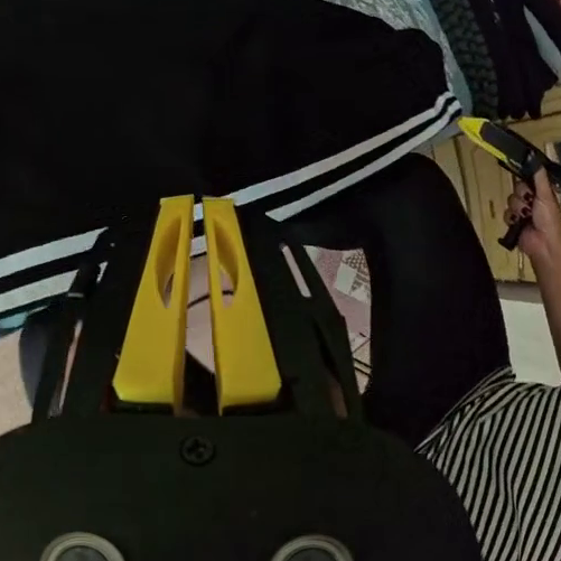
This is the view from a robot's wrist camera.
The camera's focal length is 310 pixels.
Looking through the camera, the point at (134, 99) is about 20.3 centimeters away.
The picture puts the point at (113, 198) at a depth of 20.7 centimeters.
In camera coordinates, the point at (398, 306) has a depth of 47.0 centimeters.
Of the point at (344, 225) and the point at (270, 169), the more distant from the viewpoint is the point at (344, 225).
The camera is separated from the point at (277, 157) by 28.7 centimeters.
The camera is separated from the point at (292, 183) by 30.2 centimeters.
